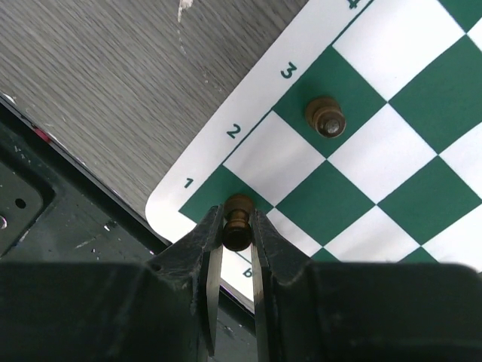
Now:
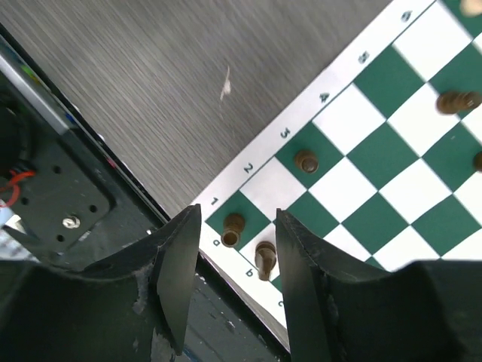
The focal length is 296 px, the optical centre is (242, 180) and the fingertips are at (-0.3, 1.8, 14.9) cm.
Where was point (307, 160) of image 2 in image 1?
[327, 115]
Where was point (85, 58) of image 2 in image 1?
out of view
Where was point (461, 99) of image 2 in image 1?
out of view
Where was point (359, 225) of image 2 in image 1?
[405, 206]
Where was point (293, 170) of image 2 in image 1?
[303, 131]
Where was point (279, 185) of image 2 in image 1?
[283, 154]
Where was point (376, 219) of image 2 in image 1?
[431, 196]
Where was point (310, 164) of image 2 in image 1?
[332, 122]
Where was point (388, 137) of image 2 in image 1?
[465, 64]
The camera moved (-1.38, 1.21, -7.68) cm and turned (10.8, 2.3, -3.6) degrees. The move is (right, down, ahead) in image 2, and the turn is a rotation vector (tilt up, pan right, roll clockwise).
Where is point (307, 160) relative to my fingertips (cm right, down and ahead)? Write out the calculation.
Same point in image 1: (327, 115)
Lens distortion: small
Without the rotation = (327, 115) rotated by (-10.8, -2.3, 3.6) degrees = (315, 177)
Disparity in y = 177 - 160 = 17 px
Pixels from centre = 177 - 180 = -3 px
Depth = (focal length * move down - pixels from centre * move ahead) / disparity = (296 * 1.21 - (-3) * (-7.68)) / 17 = (358.16 - 23.04) / 17 = 335.12 / 17 = 19.7 cm
Right of the camera = (x - centre x) * depth / focal length = (307 - 242) * 19.7 / 296 = 4.3 cm
Down from the camera = (y - centre y) * depth / focal length = (160 - 180) * 19.7 / 296 = -1.3 cm
Offset = (right, down, depth) - fingertips = (4.3, -1.3, 19.7) - (-0.3, 1.8, 14.9) = (4.6, -3.1, 4.8) cm
Is that point where the fingertips would close? no
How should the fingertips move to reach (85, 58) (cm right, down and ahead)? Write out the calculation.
Same point in image 1: out of view, so can't triangulate
Estimated depth: about 21.5 cm
Right of the camera: about -11.5 cm
Down from the camera: about -9.0 cm
Offset = (right, down, depth) - fingertips = (-11.5, -9.0, 21.5) - (-0.3, 1.8, 14.9) = (-11.2, -10.8, 6.6) cm
Is that point where the fingertips would close? no
